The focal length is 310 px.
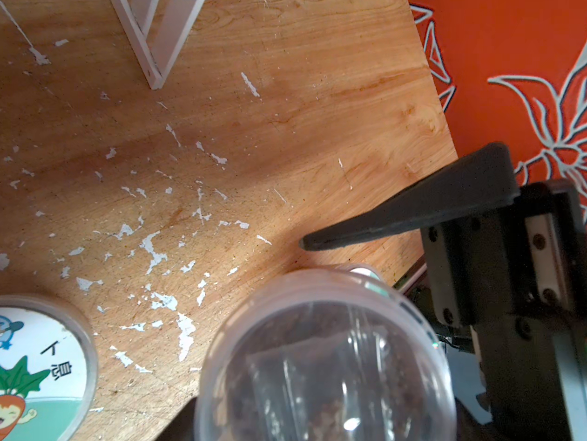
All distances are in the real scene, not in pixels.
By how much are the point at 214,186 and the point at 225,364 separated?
0.259 metres

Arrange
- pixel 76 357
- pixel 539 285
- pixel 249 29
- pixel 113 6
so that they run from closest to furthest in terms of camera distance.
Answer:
pixel 539 285, pixel 76 357, pixel 113 6, pixel 249 29

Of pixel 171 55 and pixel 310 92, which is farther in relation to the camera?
pixel 310 92

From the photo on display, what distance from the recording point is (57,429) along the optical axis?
165mm

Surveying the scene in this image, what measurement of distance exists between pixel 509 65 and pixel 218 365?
0.647 m

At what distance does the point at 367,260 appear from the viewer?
41.8 cm

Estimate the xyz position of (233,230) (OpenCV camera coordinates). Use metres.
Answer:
(-0.058, 0.010, 0.321)

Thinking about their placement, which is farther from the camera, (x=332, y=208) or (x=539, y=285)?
(x=332, y=208)

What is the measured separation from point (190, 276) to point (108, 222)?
0.251 feet

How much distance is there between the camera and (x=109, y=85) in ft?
0.920

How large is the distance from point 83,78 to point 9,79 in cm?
4.4

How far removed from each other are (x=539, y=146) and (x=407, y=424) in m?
0.626

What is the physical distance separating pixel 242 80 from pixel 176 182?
5.13 inches

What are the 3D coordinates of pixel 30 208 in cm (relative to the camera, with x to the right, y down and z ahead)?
(-18.6, -0.7, 24.2)

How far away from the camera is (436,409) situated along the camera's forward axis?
0.219 ft

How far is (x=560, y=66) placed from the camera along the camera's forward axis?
462mm

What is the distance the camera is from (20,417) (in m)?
0.159

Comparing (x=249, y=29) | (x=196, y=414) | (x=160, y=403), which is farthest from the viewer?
(x=249, y=29)

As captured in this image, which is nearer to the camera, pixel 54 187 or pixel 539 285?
pixel 539 285

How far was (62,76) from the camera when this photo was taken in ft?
0.866

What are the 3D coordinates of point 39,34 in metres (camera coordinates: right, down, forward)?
(-0.189, -0.130, 0.260)

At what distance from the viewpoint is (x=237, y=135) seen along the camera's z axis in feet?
1.105

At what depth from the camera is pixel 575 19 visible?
0.434m
